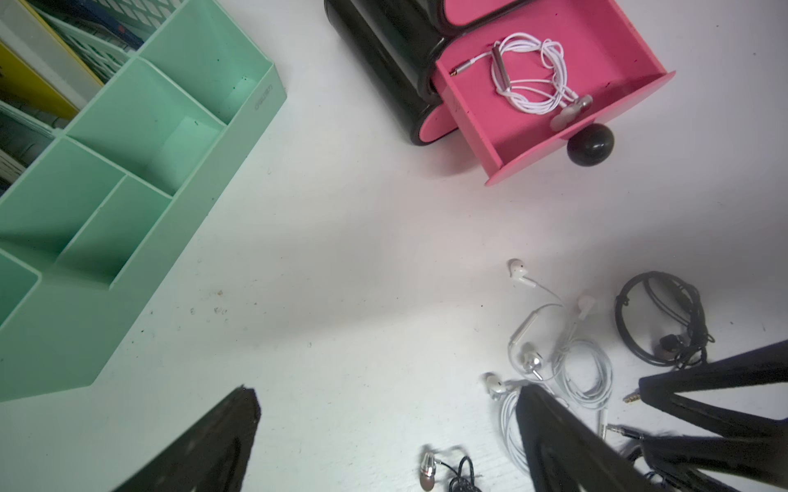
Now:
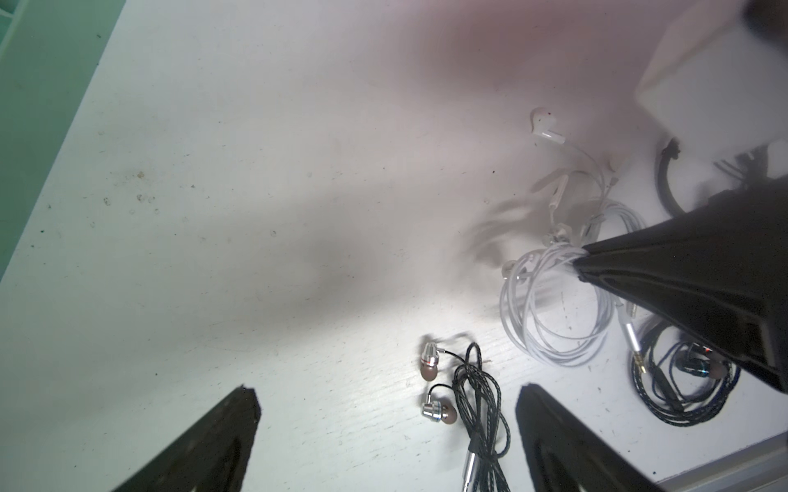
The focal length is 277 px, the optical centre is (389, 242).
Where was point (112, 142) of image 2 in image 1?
[205, 267]
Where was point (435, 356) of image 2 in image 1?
[432, 466]
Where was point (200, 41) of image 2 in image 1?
[277, 202]
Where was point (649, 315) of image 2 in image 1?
[625, 442]
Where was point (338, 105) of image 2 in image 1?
[367, 250]
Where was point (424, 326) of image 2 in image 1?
[425, 437]
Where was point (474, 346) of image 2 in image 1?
[467, 459]
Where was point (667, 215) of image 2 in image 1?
[628, 351]
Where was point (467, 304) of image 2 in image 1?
[461, 419]
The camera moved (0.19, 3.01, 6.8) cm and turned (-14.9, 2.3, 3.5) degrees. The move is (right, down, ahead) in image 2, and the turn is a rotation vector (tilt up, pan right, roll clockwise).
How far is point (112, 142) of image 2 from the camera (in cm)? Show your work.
Same point in image 1: (205, 267)
Lens distortion: small
Without the rotation = (205, 267) rotated by (14.9, -2.3, -3.5) degrees = (187, 206)
Disparity in x = 187 - 112 = 75 px
Pixels from centre = 187 - 389 = -202 px
Depth = (focal length * move right - pixels from centre * move ahead) / disparity = (277 * 0.19 - (-202) * 6.8) / 75 = (52.63 - (-1373.6)) / 75 = 1426.23 / 75 = 19.0 cm
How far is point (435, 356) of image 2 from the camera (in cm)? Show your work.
Same point in image 1: (432, 466)
Lens distortion: small, but non-square pixels can throw off triangulation
Depth ~ 18.6 cm
